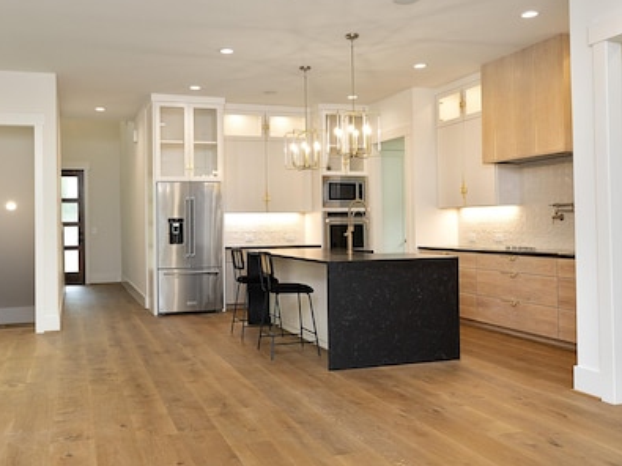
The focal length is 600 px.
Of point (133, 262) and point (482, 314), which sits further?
point (133, 262)

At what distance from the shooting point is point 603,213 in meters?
3.98

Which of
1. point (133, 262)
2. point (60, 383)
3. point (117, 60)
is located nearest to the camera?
point (60, 383)

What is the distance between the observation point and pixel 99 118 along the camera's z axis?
9.02 m

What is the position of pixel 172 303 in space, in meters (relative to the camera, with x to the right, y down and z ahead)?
(-1.76, 0.88, 7.46)

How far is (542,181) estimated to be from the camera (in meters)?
6.41

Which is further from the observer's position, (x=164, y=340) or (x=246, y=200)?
(x=246, y=200)

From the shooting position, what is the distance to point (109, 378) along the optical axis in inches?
172

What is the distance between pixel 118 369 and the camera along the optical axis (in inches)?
183

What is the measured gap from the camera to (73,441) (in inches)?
121

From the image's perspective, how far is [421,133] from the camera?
7440 mm

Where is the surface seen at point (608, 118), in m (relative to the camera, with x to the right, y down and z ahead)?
(1.83, -0.72, 3.94)

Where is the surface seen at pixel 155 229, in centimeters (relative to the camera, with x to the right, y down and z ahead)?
(-196, -5, 737)

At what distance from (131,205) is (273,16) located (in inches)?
228

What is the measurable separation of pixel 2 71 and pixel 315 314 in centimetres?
410

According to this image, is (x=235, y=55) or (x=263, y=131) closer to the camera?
(x=235, y=55)

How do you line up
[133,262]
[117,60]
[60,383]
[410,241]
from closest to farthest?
1. [60,383]
2. [117,60]
3. [410,241]
4. [133,262]

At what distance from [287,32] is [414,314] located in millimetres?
2596

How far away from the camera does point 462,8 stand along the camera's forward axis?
479 centimetres

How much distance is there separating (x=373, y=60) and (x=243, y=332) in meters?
3.10

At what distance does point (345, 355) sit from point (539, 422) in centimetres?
156

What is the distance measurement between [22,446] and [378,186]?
608 centimetres

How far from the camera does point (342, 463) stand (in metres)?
2.89
